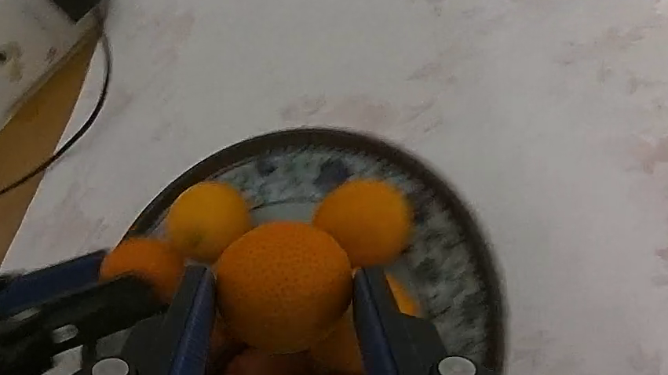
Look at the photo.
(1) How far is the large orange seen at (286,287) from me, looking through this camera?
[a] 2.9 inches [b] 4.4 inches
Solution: b
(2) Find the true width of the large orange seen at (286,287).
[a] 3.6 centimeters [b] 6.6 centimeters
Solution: a
